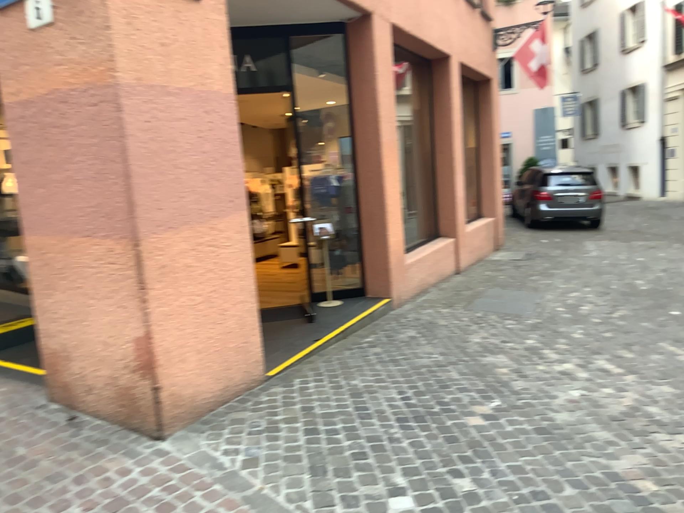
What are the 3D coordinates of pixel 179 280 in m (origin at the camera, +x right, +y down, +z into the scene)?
(-0.87, 0.13, 3.13)

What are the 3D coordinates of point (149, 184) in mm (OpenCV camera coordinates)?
(-956, -371, 2898)

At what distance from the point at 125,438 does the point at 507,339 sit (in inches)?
127

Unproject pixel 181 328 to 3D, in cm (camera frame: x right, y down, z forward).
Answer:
(-86, 40, 314)

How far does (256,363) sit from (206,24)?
6.97 ft

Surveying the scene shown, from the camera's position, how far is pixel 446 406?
3.38 meters

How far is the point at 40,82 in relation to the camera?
3004mm

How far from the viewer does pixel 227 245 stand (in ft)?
11.6

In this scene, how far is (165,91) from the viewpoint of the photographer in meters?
3.04

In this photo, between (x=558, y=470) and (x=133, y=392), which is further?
(x=133, y=392)

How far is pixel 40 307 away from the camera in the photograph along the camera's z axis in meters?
3.38

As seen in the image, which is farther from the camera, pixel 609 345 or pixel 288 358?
pixel 609 345

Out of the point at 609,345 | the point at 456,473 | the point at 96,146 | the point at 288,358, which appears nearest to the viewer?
the point at 456,473

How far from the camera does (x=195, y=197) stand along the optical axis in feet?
10.7

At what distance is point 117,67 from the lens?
276cm

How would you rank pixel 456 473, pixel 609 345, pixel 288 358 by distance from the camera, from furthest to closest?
pixel 609 345, pixel 288 358, pixel 456 473

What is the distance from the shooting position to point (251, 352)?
371cm

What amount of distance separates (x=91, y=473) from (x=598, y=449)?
2480 millimetres

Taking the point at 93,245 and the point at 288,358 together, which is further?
the point at 288,358

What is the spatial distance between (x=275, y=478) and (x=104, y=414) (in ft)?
4.01

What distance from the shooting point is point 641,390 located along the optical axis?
371 centimetres

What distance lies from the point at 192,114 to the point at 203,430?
1.76 meters

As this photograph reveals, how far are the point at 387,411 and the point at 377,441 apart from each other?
1.27 ft
